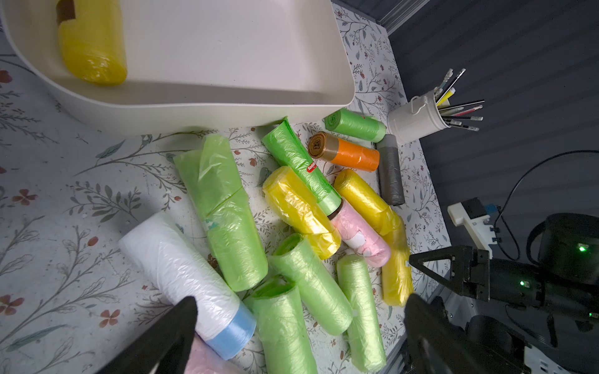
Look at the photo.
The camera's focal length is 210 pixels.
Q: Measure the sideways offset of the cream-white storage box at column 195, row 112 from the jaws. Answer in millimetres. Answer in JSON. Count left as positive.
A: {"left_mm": 99}
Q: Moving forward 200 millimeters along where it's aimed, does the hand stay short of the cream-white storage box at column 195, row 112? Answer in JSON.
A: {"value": false}
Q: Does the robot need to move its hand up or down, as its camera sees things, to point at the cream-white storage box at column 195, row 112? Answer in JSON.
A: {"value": "up"}
